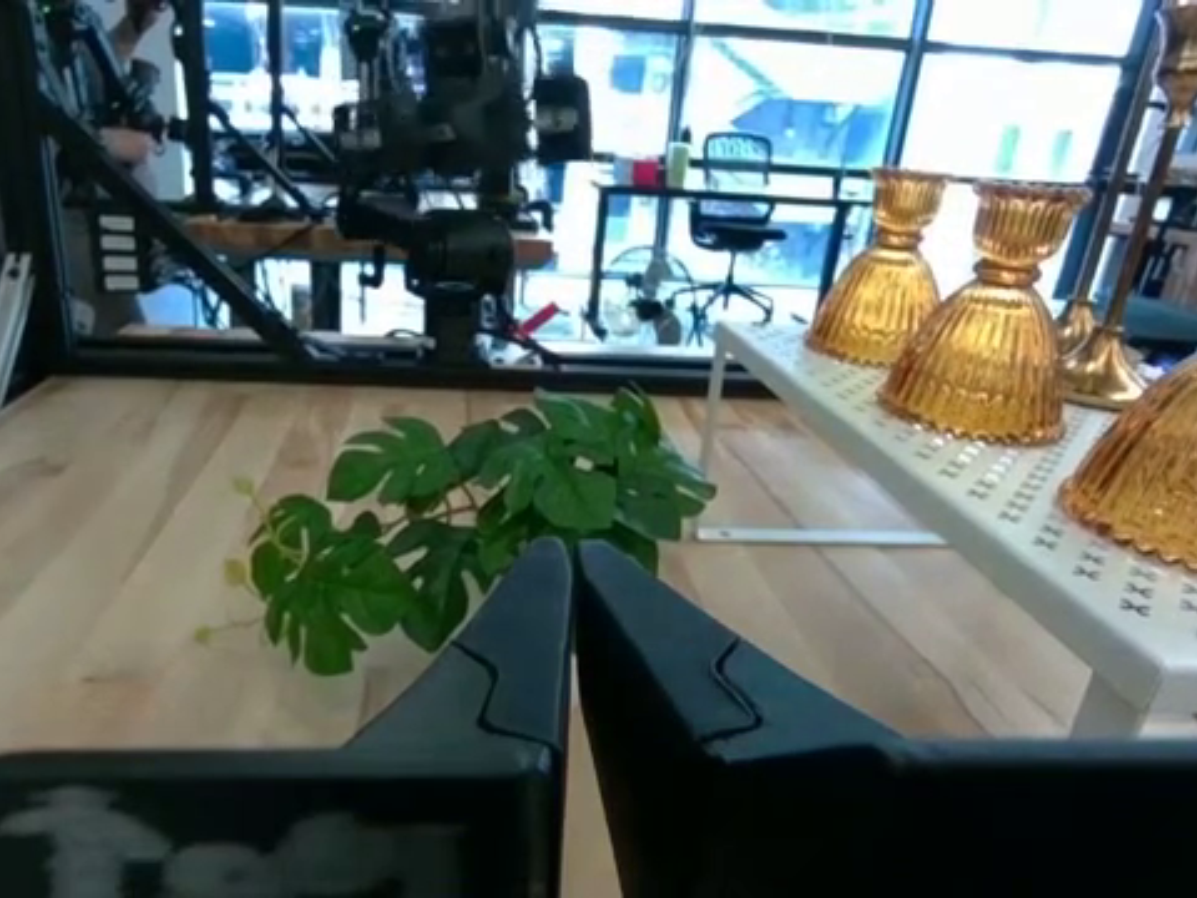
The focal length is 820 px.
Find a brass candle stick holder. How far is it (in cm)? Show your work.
Position in the image: (971, 385)
Opposite edges: (968, 435), (998, 182)
Size in pixels = √((998 − 968)² + (435 − 182)²) = 255 px
True size ≈ 9.6 cm
Depth = focal length × true size / size in pixels = 820 × 9.6 / 255 = 30.9 cm
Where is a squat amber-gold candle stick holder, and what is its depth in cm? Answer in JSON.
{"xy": [1188, 485], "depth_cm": 21.5}
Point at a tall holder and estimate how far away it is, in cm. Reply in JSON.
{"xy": [1180, 63], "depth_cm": 31.5}
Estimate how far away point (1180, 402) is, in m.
0.221
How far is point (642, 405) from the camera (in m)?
0.358
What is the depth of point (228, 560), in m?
0.448
